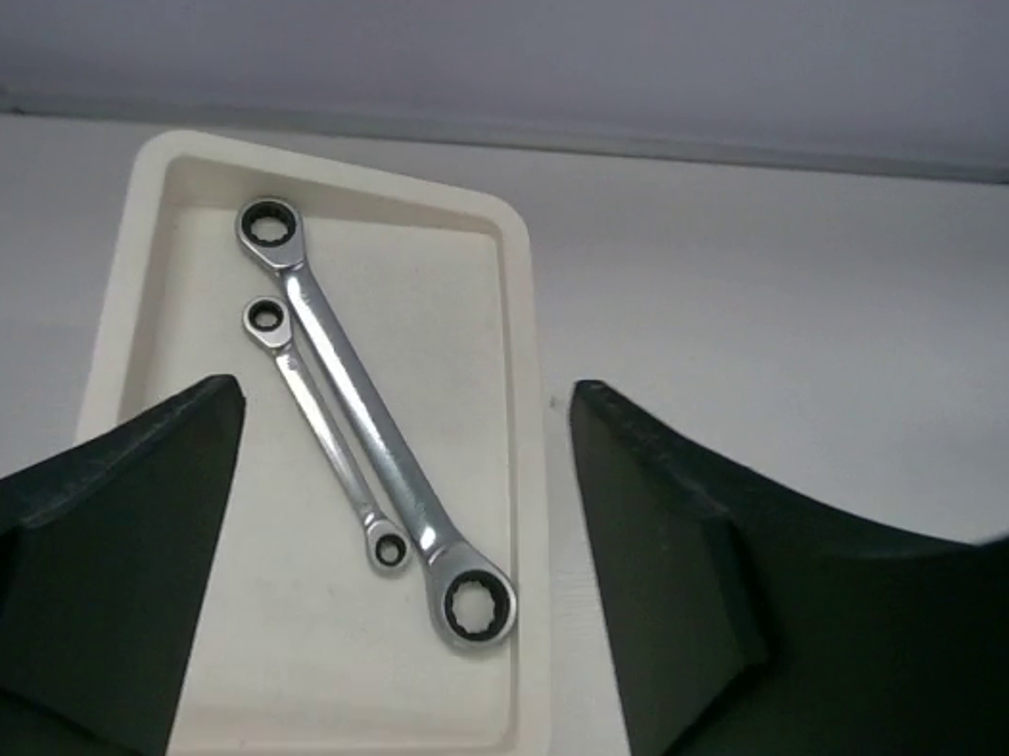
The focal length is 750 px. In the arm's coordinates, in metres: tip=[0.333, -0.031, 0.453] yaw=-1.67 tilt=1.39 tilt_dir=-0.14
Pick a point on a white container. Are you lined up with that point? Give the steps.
White container: at (319, 655)
Spot straight below the gripper: (326, 563)
Offset right in the image: about -0.001 m
Offset up in the image: about -0.035 m
Image right, in the arm's axes = (cos(yaw), sin(yaw)) = (cos(-1.67), sin(-1.67)) = (-0.099, -0.995)
Image up, in the arm's axes = (-sin(yaw), cos(yaw)) = (0.995, -0.099)
Move = offset right * image right + offset up * image up = -0.001 * (-0.099, -0.995) + (-0.035) * (0.995, -0.099) = (-0.035, 0.004) m
Goal = tip + move = (0.333, -0.031) + (-0.035, 0.004) = (0.298, -0.027) m
Distance to move = sqrt((-0.035)^2 + 0.004^2) = 0.035 m
Lined up (within 0.02 m)? 0.035 >= 0.02, so no
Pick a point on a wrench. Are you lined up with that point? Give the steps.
Wrench: at (269, 223)
Spot straight below the gripper: (326, 563)
Offset right in the image: about -0.041 m
Offset up in the image: about 0.161 m
Image right, in the arm's axes = (cos(yaw), sin(yaw)) = (cos(-1.67), sin(-1.67)) = (-0.099, -0.995)
Image up, in the arm's axes = (-sin(yaw), cos(yaw)) = (0.995, -0.099)
Move = offset right * image right + offset up * image up = -0.041 * (-0.099, -0.995) + 0.161 * (0.995, -0.099) = (0.164, 0.025) m
Goal = tip + move = (0.333, -0.031) + (0.164, 0.025) = (0.497, -0.006) m
Distance to move = sqrt(0.164^2 + 0.025^2) = 0.166 m
Lined up (within 0.02 m)? 0.166 >= 0.02, so no
